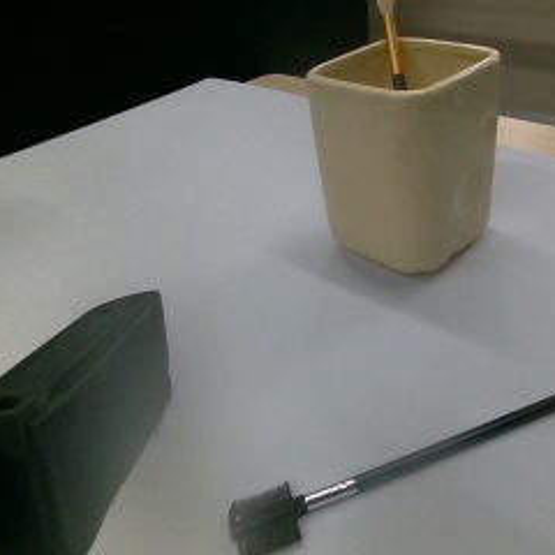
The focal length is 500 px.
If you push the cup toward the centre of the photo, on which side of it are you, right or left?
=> right
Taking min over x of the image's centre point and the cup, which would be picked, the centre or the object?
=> the centre
